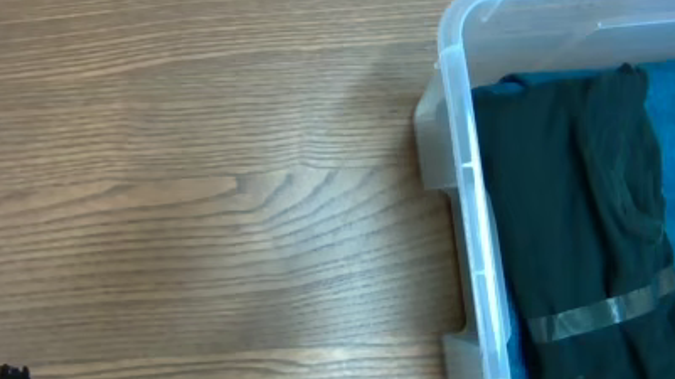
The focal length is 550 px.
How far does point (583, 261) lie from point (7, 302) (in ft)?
1.195

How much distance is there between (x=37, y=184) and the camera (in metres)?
0.372

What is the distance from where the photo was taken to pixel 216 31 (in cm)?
39.9

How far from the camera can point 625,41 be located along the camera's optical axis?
13.65 inches

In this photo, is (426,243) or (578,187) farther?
(426,243)

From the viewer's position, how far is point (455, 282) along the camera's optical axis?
39.5 centimetres

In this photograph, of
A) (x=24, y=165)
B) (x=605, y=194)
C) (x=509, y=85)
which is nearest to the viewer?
(x=605, y=194)

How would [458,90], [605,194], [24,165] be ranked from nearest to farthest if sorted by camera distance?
[458,90] < [605,194] < [24,165]

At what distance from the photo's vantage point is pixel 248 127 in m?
0.393

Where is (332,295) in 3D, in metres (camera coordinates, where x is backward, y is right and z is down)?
(-0.384, -0.004, 0.075)

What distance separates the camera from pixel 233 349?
0.373 metres

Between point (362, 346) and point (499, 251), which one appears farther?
point (362, 346)

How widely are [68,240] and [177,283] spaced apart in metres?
0.084

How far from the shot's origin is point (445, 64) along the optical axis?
27.0cm

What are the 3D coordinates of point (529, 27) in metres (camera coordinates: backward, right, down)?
(-0.311, 0.104, -0.088)

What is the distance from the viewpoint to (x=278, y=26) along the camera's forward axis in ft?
1.326

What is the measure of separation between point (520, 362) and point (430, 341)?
0.304 feet

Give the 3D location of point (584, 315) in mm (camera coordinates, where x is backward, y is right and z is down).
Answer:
(-286, 125, 64)

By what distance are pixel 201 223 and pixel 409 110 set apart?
171mm

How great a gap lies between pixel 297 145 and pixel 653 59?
24.5cm

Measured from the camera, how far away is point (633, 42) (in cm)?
34.8

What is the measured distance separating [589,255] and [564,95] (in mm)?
85

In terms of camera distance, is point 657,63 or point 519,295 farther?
point 657,63
